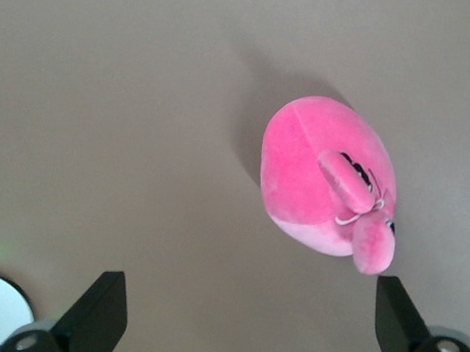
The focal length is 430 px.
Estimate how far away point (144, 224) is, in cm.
58.2
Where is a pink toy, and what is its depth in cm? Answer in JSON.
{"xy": [327, 173], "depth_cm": 36.8}
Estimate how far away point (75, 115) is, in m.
0.555
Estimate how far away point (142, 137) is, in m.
0.555
